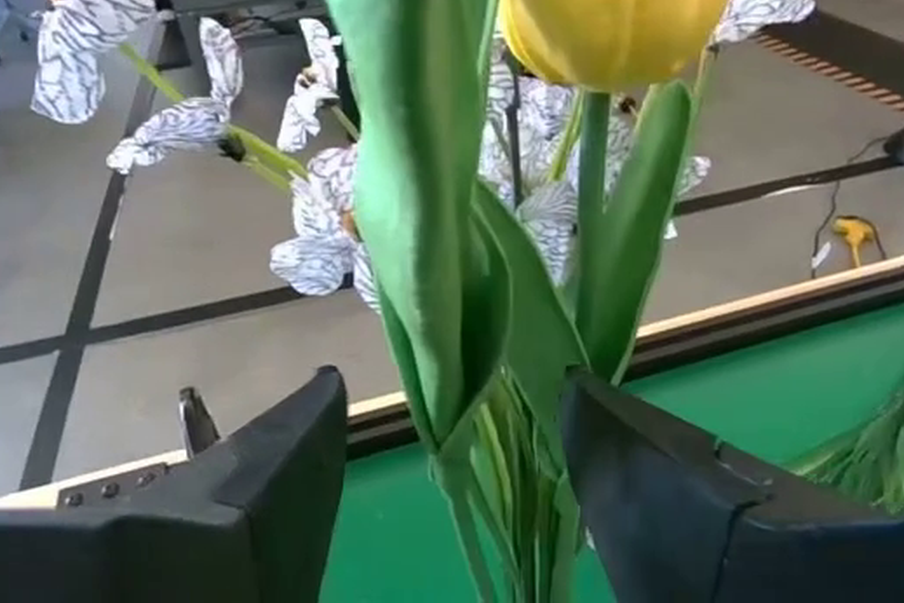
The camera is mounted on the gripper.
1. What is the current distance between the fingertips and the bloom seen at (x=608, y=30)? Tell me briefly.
approx 6.9 cm
